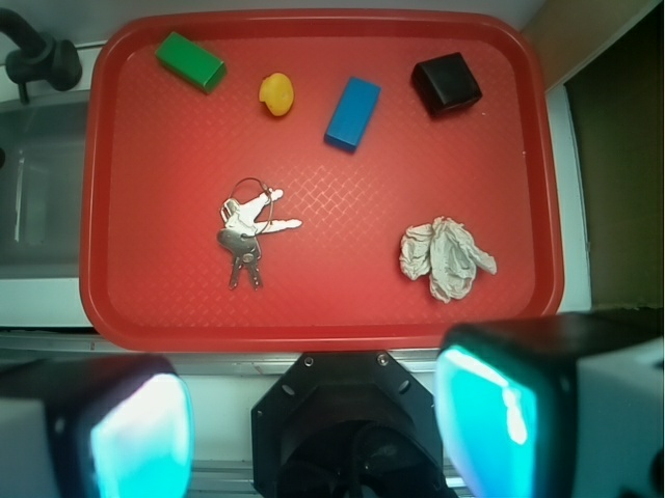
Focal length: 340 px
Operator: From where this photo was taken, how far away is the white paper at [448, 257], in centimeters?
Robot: 27.8 cm.
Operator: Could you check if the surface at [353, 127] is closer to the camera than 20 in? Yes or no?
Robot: Yes.
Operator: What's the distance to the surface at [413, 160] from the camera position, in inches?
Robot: 12.1 in.
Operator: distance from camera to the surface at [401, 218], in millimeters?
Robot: 302 mm.
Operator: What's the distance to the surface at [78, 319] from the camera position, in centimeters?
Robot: 29.0 cm.
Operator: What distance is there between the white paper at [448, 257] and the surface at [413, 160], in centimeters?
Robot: 9.4 cm.
